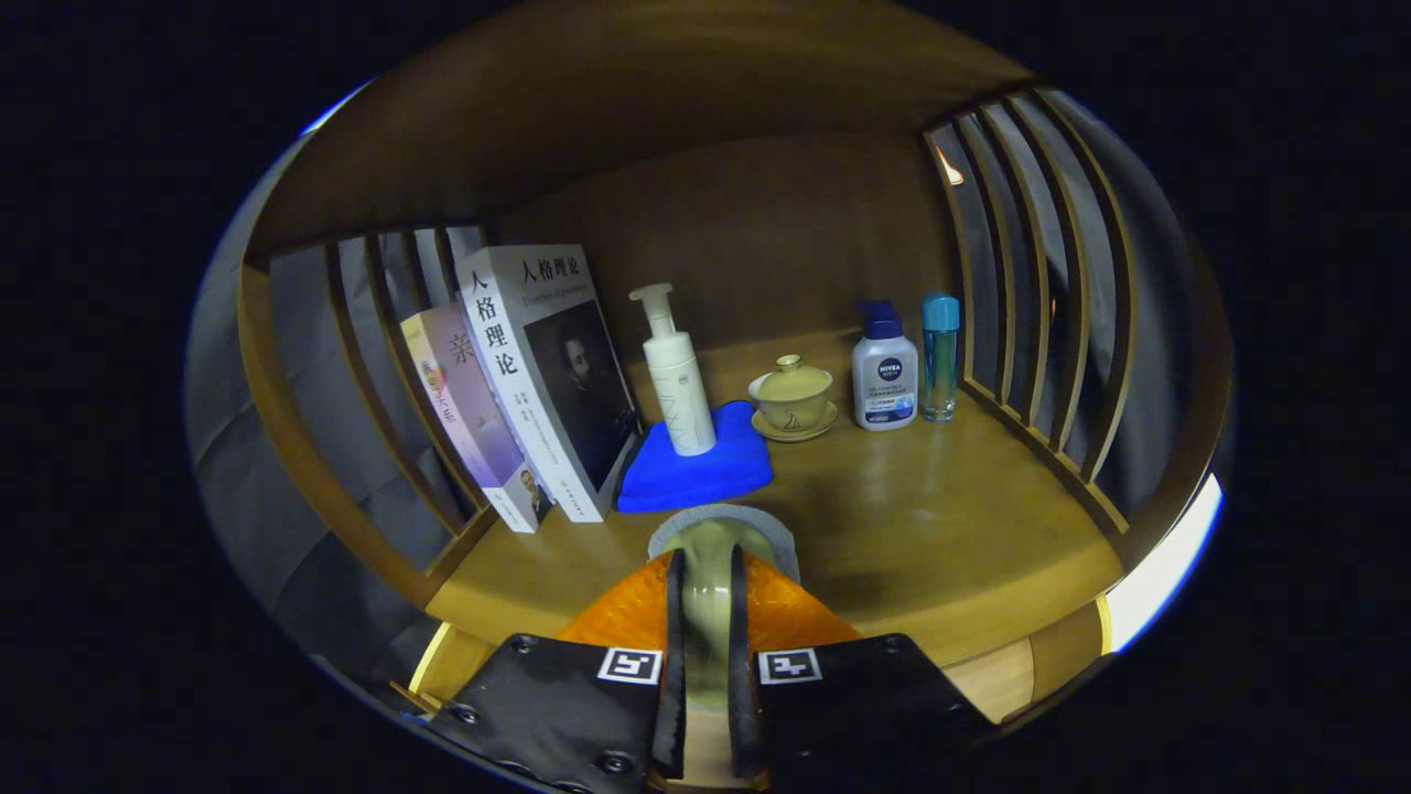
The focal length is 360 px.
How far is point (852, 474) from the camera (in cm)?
28.1
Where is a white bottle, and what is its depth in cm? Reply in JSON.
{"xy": [884, 354], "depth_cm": 28.5}
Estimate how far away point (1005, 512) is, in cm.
18.5
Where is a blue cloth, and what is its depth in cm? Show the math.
Location: (668, 483)
Opposite edges: (624, 478), (764, 441)
Apparent size = sqrt((764 - 624)^2 + (478 - 441)^2) = 145 px
True size: about 12.7 cm
Depth = focal length * true size / apparent size = 360 * 12.7 / 145 = 31.5 cm
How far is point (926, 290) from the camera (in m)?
0.328
